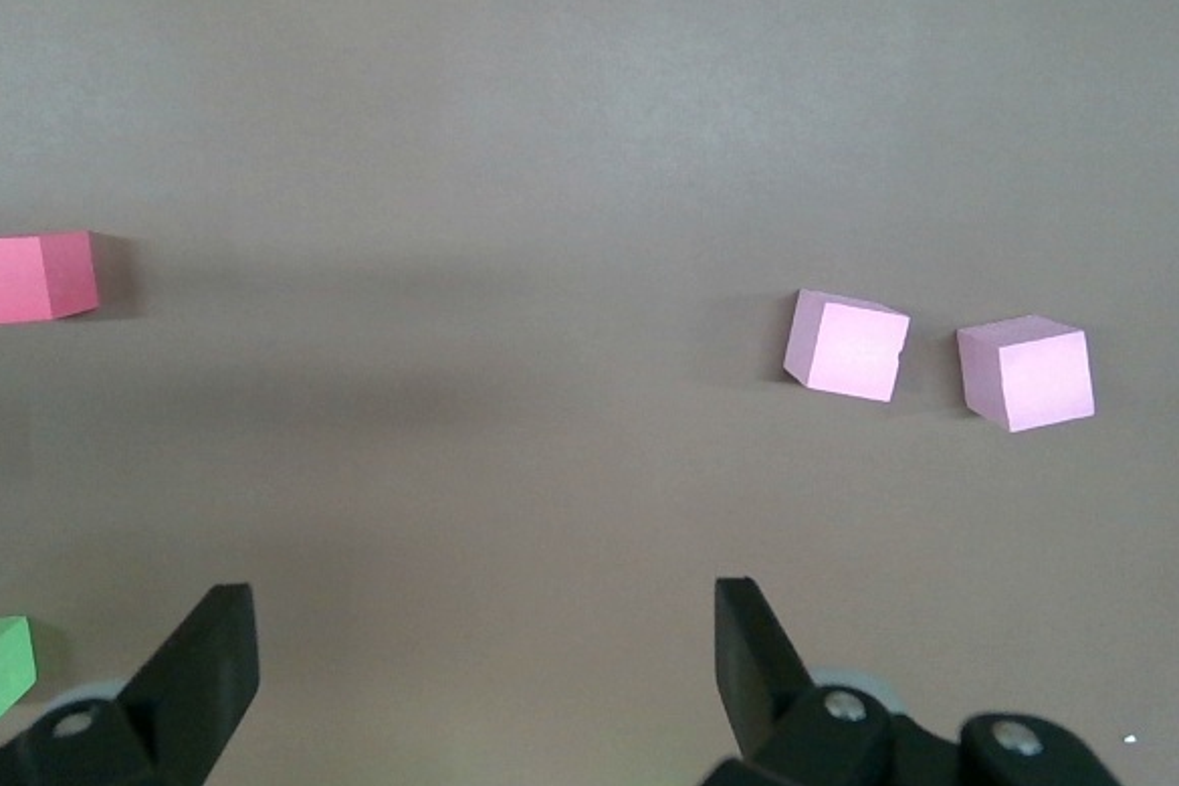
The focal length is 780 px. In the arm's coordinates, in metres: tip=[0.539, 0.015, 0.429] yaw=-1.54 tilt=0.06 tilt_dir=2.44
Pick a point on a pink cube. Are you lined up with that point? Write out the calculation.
Pink cube: at (846, 342)
Where the gripper would land: (542, 293)
Error right in the image: about 0.210 m
Error up in the image: about -0.027 m
Image right, in the arm's axes = (cos(yaw), sin(yaw)) = (cos(-1.54), sin(-1.54)) = (0.031, -1.000)
Image up, in the arm's axes = (-sin(yaw), cos(yaw)) = (1.000, 0.031)
Move = error right * image right + error up * image up = 0.210 * (0.031, -1.000) + (-0.027) * (1.000, 0.031) = (-0.020, -0.211) m
New position = tip + move = (0.539, 0.015) + (-0.020, -0.211) = (0.519, -0.196) m
Distance to move = sqrt((-0.020)^2 + (-0.211)^2) = 0.212 m
Lined up (within 0.02 m)? 0.212 >= 0.02, so no
